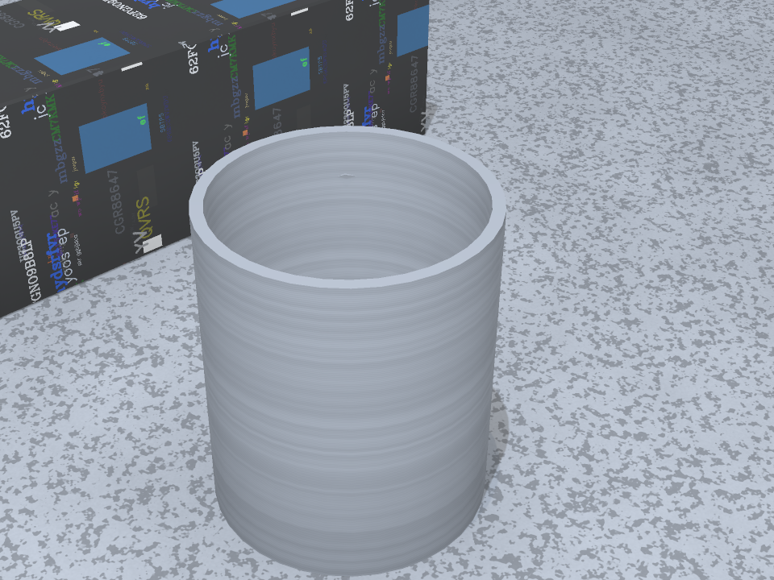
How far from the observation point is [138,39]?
1.223 ft

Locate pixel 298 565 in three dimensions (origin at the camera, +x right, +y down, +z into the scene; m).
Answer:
(-0.021, 0.064, 0.286)

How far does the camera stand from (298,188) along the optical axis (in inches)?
11.75

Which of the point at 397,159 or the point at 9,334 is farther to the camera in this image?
the point at 9,334

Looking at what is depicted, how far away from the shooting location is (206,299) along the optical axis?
0.261 m

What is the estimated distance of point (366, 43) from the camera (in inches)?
16.67

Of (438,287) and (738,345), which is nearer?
(438,287)

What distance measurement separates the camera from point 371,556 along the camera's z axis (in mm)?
282

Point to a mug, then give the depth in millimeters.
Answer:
(348,364), 249 millimeters

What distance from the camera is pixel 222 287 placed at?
25.2 cm

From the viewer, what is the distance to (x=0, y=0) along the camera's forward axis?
0.573 metres

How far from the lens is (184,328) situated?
36.4cm

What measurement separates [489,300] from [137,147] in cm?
15.5

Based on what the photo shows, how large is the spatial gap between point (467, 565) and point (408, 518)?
2.2 cm

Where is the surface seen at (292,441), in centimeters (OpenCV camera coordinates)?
(-2.0, 3.3, 26.4)

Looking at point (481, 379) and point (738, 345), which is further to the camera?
point (738, 345)

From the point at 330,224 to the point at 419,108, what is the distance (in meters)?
0.161

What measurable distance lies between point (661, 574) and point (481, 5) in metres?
0.352
